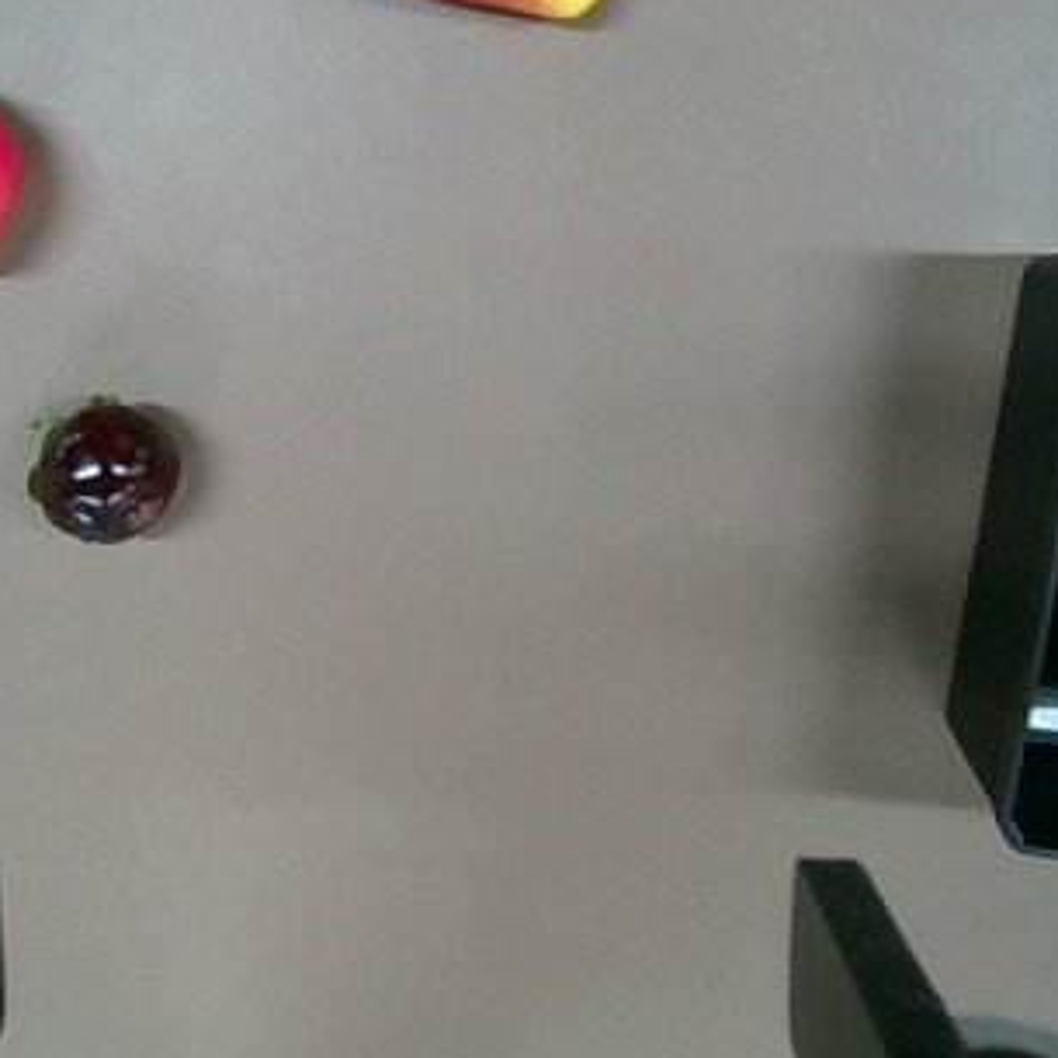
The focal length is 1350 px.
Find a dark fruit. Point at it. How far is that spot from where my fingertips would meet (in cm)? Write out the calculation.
Where the fingertips would meet: at (395, 929), depth: about 16.4 cm
Dark fruit: at (105, 470), depth: about 56.2 cm
Forward = object depth - fingertip depth = 56.2 - 16.4 = 39.8 cm
Right of the fingertips: about -14.6 cm
Down from the fingertips: about -4.2 cm
Distance = sqrt(forward^2 + right^2 + down^2) = sqrt(39.8^2 + (-14.6)^2 + (-4.2)^2) = 42.6 cm
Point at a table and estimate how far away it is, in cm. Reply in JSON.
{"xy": [393, 1031], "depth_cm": 65.4}
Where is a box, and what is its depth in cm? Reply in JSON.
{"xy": [1018, 577], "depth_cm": 54.2}
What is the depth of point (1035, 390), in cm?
54.6
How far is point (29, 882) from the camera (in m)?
0.65
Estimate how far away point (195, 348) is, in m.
0.60
